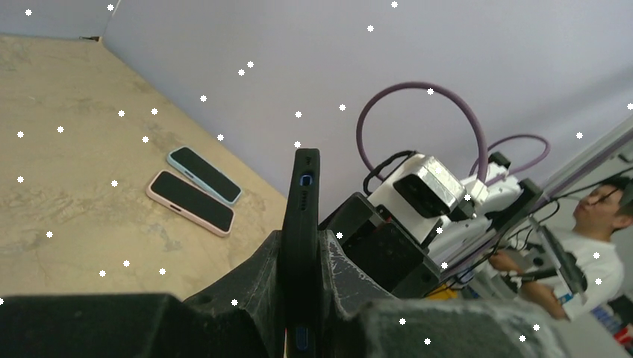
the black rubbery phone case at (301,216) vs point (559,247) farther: Point (559,247)
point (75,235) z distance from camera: 38.3 centimeters
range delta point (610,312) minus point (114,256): 215.0 centimeters
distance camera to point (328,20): 68.4 centimeters
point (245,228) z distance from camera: 61.3 centimeters
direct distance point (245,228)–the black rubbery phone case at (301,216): 51.9 centimeters
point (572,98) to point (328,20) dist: 54.7 centimeters
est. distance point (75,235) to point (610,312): 353.4 centimeters
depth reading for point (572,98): 67.7 centimeters
